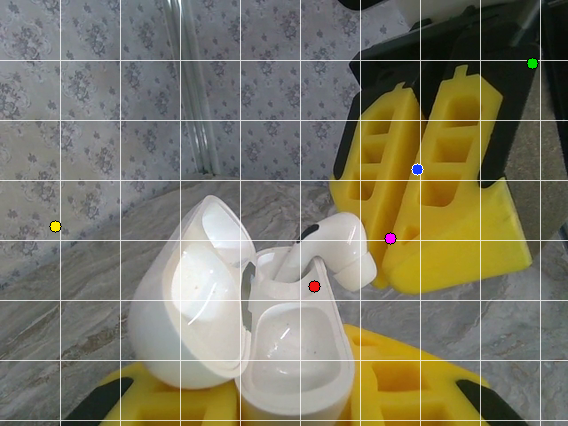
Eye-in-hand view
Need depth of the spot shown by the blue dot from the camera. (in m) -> Approximately 0.095 meters
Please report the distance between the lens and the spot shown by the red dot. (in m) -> Approximately 0.079 meters
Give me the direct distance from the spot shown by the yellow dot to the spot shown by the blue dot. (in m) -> Approximately 0.618 meters
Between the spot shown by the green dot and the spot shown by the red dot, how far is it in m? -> Approximately 0.075 meters
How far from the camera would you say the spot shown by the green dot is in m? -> Approximately 0.083 meters
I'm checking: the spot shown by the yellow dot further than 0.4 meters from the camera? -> Yep
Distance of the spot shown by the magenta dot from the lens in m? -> Approximately 0.095 meters
